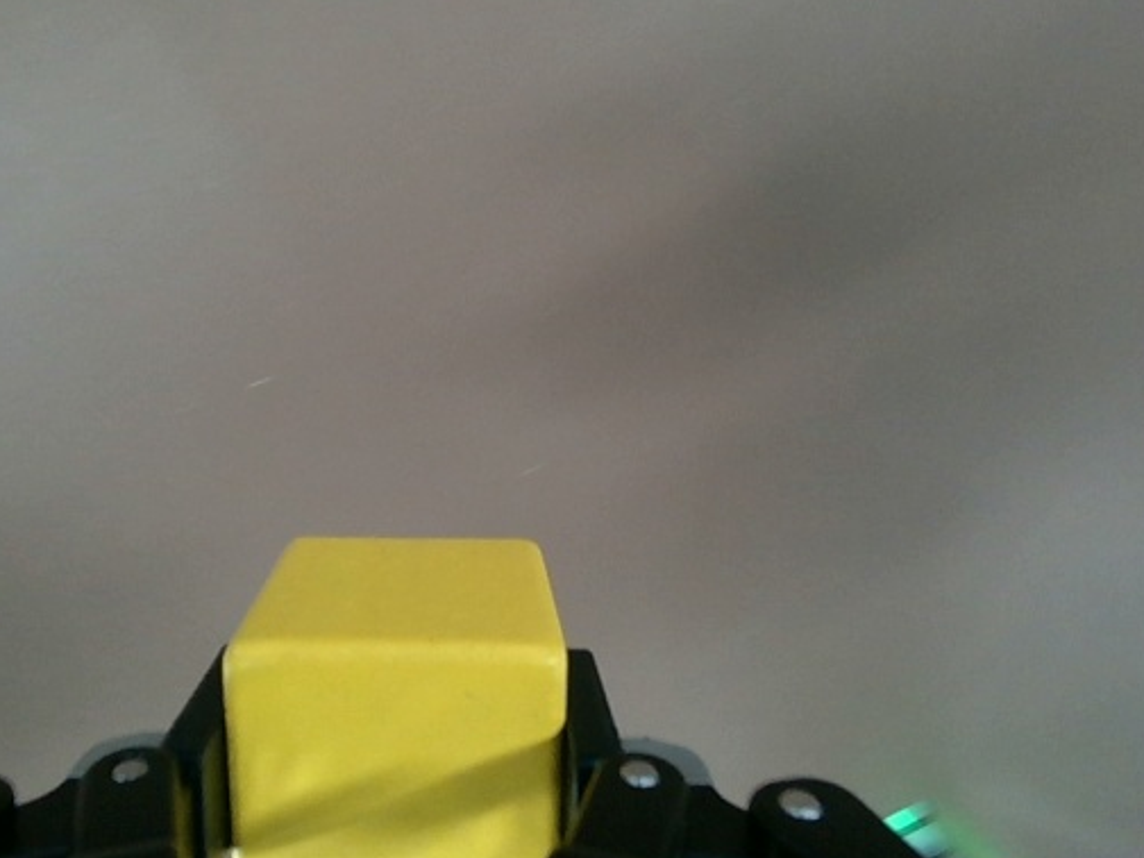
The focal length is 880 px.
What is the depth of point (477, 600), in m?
0.146
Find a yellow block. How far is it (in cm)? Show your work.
Location: (391, 668)
Endpoints: (228, 728), (561, 728)
Apparent span = 561 - 228 = 333 px
True span: about 4.9 cm
Depth = focal length * true span / apparent span = 880 * 4.9 / 333 = 12.9 cm
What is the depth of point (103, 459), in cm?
45.1
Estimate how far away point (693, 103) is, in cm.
43.6
